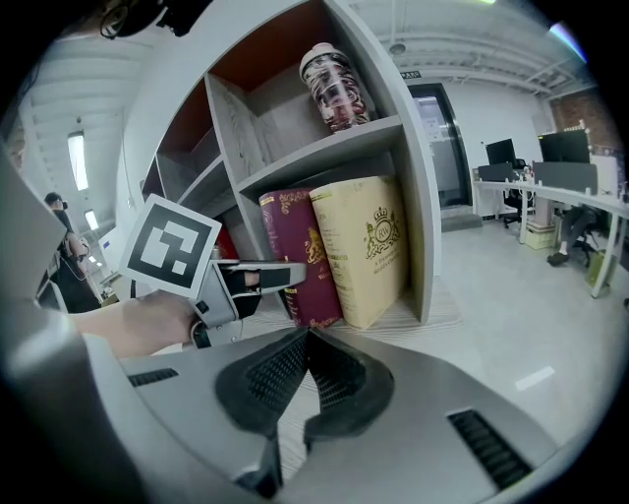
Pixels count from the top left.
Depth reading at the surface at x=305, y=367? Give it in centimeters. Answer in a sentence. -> The distance between the lens and the surface at x=305, y=367 is 9.2 centimetres.
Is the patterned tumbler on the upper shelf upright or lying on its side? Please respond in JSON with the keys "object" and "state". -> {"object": "patterned tumbler", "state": "upright"}
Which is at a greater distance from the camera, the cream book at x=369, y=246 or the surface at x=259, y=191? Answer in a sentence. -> Between the cream book at x=369, y=246 and the surface at x=259, y=191, the one lying at greater depth is the surface at x=259, y=191.
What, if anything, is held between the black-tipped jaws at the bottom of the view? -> The black-tipped jaws at the bottom of the view are not holding anything.
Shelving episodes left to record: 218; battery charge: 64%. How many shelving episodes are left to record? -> There are 218 shelving episodes left to record.
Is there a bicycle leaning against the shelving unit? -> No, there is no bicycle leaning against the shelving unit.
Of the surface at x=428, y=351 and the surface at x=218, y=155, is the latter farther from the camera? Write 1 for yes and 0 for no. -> 1
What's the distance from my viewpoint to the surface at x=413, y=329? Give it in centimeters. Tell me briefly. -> The depth of the surface at x=413, y=329 is 18.6 centimetres.
